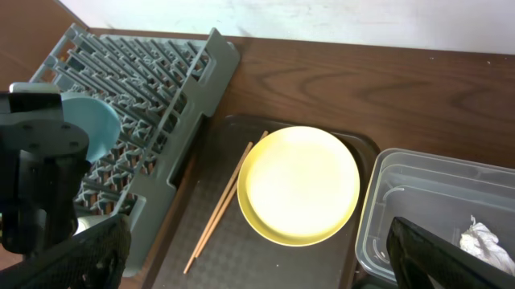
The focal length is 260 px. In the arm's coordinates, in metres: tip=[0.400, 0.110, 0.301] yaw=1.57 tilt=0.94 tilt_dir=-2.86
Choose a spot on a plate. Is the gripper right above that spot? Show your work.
Plate: pixel (299, 175)
Going straight down, the gripper lands at: (334, 264)
Gap right in the image ≈ -0.039 m
Gap up in the image ≈ 0.129 m
Image right, in the arm's axes = (cos(yaw), sin(yaw)) = (cos(1.57), sin(1.57)) = (0.001, 1.000)
Image up, in the arm's axes = (-sin(yaw), cos(yaw)) = (-1.000, 0.001)
Move = gap right × image right + gap up × image up = -0.039 × (0.001, 1.000) + 0.129 × (-1.000, 0.001) = (-0.129, -0.039) m
New position = tip + move = (0.400, 0.110) + (-0.129, -0.039) = (0.271, 0.071) m
Length of the move = √((-0.129)² + (-0.039)²) = 0.135 m
Lined up (within 0.02 m)? 0.135 ≥ 0.02, so no
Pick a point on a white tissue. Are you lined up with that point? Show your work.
White tissue: pixel (478, 242)
Going straight down, the gripper lands at: (334, 264)
Gap right in the image ≈ 0.161 m
Gap up in the image ≈ 0.022 m
Image right, in the arm's axes = (cos(yaw), sin(yaw)) = (cos(1.57), sin(1.57)) = (0.001, 1.000)
Image up, in the arm's axes = (-sin(yaw), cos(yaw)) = (-1.000, 0.001)
Move = gap right × image right + gap up × image up = 0.161 × (0.001, 1.000) + 0.022 × (-1.000, 0.001) = (-0.022, 0.161) m
New position = tip + move = (0.400, 0.110) + (-0.022, 0.161) = (0.378, 0.271) m
Length of the move = √((-0.022)² + 0.161²) = 0.162 m
Lined up (within 0.02 m)? 0.162 ≥ 0.02, so no
